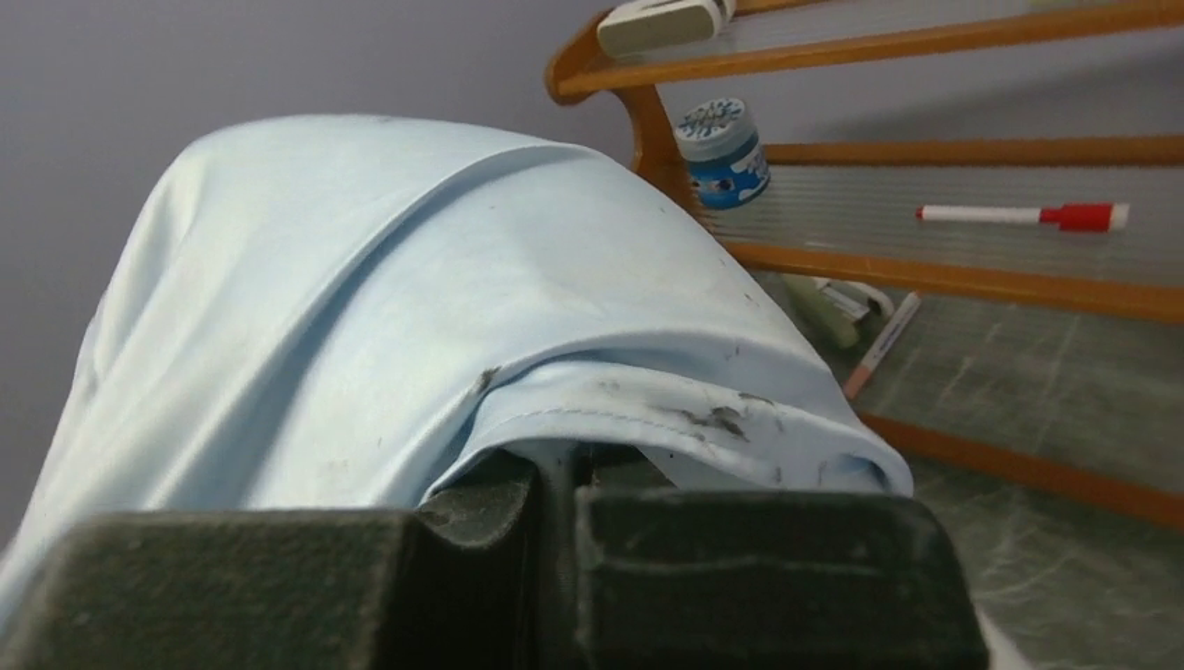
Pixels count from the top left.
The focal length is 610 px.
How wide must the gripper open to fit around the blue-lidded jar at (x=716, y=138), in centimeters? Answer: 6.0 cm
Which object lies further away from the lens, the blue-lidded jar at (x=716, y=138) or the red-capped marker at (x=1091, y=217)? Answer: the blue-lidded jar
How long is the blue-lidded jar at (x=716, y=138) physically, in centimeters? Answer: 8.7 cm
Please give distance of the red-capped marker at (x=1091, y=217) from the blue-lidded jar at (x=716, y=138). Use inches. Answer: 9.7 in
